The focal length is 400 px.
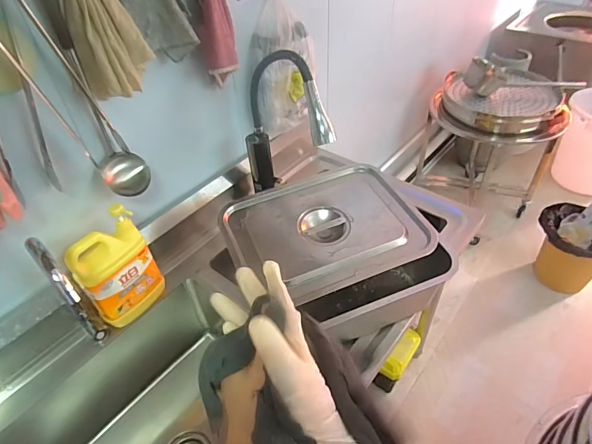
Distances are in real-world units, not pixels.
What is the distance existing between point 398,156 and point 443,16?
25.92 inches

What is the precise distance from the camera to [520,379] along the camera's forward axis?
1.512 metres

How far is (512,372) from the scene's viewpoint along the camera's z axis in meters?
1.552

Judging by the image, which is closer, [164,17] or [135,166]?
[164,17]

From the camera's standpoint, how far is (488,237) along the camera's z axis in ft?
6.475

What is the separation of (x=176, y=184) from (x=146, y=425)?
569 millimetres

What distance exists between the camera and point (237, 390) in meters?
0.326

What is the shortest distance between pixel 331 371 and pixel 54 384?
717 millimetres

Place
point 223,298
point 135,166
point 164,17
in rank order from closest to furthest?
point 223,298 < point 164,17 < point 135,166

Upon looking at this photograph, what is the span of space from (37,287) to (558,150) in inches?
105.53

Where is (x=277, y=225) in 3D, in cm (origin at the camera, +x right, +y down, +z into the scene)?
(-3.9, 0.7, 82.1)

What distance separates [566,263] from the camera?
1671 mm

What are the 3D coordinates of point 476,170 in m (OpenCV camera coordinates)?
(1.027, -0.292, 2.301)

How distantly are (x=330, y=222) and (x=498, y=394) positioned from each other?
111.6cm

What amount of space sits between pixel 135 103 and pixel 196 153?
0.661 ft

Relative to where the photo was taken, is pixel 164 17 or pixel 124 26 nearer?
pixel 124 26

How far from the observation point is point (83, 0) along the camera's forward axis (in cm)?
61.3

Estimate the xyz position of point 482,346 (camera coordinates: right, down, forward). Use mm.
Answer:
(773, 517, 1679)

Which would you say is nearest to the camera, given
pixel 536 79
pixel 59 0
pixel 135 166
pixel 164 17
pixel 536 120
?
pixel 59 0

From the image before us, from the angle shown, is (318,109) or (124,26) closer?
(124,26)

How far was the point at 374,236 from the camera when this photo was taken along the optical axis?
0.779m

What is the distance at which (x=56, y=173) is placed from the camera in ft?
2.300

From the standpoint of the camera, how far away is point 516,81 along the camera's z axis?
6.232 feet
